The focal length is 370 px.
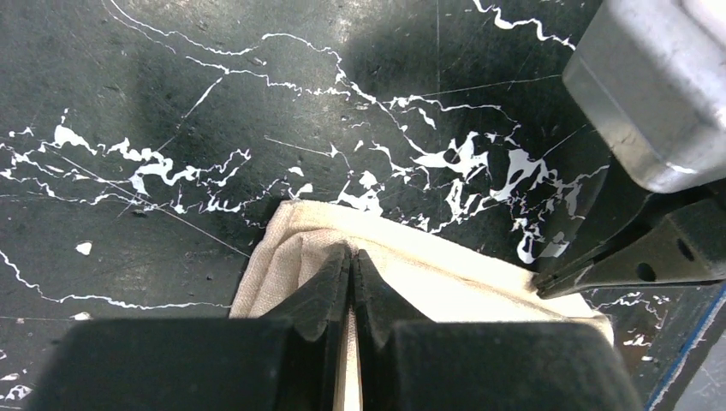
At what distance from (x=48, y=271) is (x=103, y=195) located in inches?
1.24

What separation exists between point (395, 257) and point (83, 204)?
4.60 inches

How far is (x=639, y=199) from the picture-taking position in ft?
0.431

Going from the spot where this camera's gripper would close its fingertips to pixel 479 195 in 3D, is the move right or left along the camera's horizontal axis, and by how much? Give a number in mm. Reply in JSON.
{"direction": "right", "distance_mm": 63}

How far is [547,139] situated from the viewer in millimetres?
186

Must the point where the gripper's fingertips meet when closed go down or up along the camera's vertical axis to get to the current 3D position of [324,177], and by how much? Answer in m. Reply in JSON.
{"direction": "up", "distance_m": 0.030}

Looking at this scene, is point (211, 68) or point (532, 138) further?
point (532, 138)

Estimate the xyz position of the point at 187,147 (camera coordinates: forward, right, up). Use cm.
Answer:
(12.3, -5.7, 2.0)

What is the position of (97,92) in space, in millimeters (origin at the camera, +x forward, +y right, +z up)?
(108, -77, 35)

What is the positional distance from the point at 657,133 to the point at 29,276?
17.7 cm

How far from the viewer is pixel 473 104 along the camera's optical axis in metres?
0.161

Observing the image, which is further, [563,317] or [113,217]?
[563,317]

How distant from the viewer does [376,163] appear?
15.3cm

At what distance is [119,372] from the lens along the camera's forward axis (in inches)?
1.20

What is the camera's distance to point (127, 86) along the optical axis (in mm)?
111

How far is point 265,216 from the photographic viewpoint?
0.467 ft

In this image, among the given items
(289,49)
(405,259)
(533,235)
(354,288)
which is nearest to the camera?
(354,288)

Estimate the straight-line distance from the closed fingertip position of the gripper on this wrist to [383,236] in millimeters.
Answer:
20

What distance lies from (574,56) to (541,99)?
9.1 centimetres

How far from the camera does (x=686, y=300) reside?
31.7cm

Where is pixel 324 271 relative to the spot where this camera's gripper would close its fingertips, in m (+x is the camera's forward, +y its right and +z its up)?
(-0.037, -0.007, -0.001)

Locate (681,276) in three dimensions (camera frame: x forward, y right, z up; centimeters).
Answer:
(12.4, 11.0, -2.3)

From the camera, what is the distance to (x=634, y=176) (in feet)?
0.267

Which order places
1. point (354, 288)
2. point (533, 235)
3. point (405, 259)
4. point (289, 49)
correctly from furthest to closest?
point (533, 235) → point (405, 259) → point (289, 49) → point (354, 288)

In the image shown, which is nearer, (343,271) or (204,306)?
(343,271)

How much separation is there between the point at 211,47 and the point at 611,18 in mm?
107

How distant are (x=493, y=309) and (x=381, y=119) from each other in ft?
0.406
